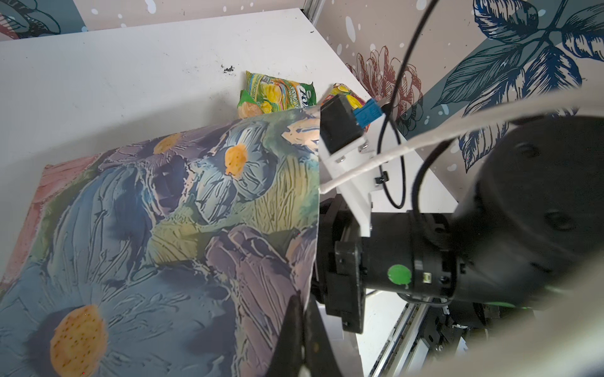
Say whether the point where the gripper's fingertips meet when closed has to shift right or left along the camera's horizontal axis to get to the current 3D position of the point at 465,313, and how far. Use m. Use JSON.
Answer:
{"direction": "right", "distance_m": 0.297}

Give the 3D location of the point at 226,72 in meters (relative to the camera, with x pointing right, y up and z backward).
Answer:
(-0.156, 0.221, -0.445)

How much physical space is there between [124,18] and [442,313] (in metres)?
0.803

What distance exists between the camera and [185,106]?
381mm

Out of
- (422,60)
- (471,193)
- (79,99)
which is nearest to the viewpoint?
(471,193)

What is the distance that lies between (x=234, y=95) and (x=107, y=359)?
1.343 feet

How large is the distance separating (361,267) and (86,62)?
50.1cm

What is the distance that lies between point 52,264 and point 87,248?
2.3 centimetres

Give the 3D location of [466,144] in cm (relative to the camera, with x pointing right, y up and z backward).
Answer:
(42.8, 9.7, -54.7)

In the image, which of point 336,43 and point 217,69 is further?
point 336,43

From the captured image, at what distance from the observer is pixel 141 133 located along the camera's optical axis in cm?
33.5

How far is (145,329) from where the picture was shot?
119 mm

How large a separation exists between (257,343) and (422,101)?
2.145 ft

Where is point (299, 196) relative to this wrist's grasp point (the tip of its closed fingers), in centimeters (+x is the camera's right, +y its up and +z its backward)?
(0.0, 4.4, -2.6)

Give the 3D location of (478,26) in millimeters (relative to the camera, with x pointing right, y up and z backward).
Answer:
(362, 300, -429)

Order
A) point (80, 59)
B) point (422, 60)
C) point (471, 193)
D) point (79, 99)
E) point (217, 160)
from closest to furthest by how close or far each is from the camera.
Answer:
point (471, 193) → point (217, 160) → point (79, 99) → point (80, 59) → point (422, 60)

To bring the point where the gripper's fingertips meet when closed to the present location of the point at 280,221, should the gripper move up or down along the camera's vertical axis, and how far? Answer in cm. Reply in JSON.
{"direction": "up", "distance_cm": 3.0}

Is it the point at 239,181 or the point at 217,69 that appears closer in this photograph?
the point at 239,181

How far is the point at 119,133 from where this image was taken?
0.323 metres

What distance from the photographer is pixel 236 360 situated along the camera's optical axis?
0.338 feet

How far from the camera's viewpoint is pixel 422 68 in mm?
538

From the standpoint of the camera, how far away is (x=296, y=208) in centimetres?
12.0

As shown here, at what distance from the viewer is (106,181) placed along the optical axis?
15.8 cm

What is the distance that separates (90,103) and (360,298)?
1.464 feet

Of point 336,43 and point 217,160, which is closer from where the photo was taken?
point 217,160

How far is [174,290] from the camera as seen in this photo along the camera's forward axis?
122 mm

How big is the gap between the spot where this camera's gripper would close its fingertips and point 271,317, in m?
0.020
